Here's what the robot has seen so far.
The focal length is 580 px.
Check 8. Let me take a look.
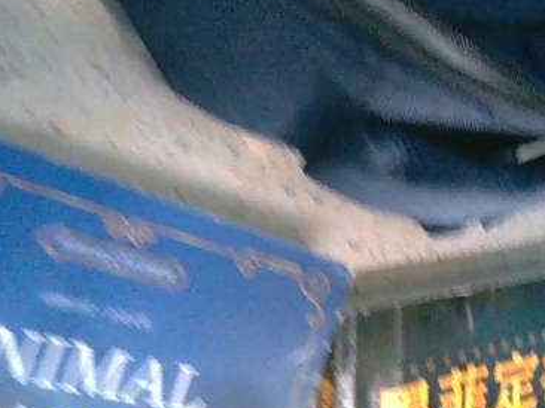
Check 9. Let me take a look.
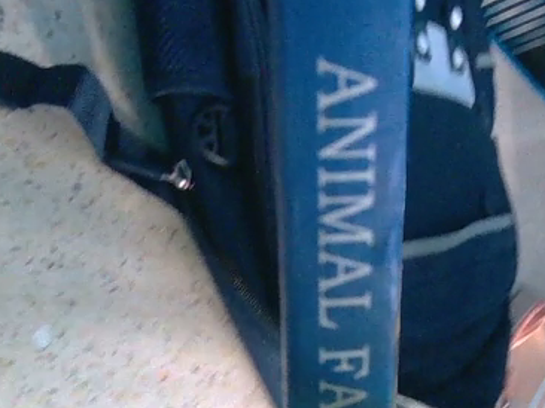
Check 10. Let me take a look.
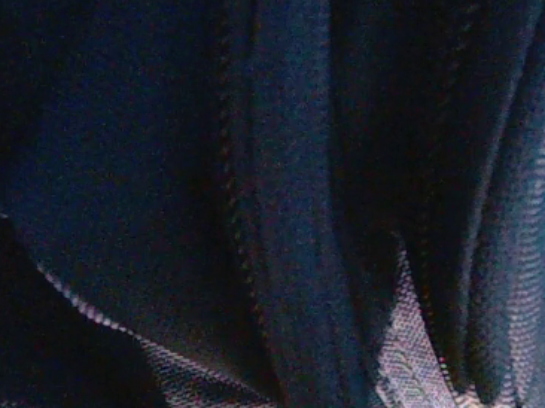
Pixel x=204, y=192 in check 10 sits 7 centimetres from the camera.
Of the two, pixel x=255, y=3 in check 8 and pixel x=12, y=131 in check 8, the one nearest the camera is pixel x=255, y=3 in check 8.
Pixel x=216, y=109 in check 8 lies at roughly 18 centimetres from the camera.
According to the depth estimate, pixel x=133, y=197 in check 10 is 7 centimetres from the camera.
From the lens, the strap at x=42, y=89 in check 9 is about 26 centimetres away.
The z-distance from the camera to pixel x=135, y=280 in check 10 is 8 centimetres.
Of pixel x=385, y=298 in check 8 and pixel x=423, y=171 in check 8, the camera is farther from pixel x=385, y=298 in check 8.
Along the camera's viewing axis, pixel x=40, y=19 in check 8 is 17 centimetres out.
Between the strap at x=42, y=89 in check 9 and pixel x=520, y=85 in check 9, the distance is 66 centimetres.
